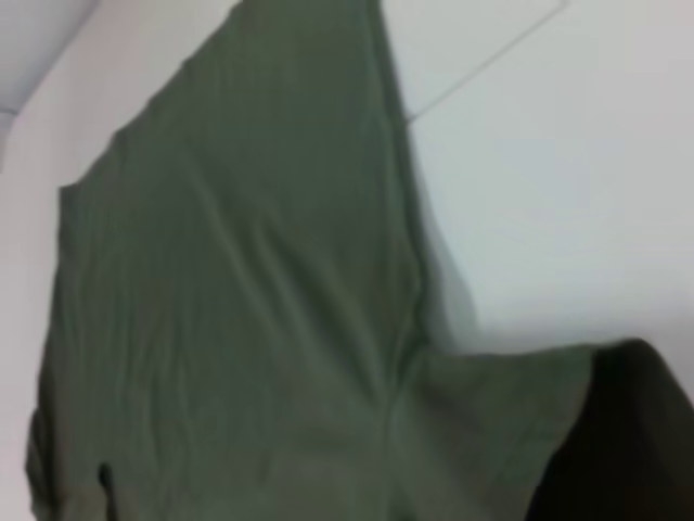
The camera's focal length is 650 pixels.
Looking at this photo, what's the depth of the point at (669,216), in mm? I'd estimate 278 mm.
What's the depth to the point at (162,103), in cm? Looks like 71.4 cm.
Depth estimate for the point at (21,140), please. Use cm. Its depth is about 112.3 cm.
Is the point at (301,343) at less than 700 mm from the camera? Yes
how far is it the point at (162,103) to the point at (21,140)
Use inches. Roughly 21.3 in.
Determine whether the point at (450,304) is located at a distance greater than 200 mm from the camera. Yes
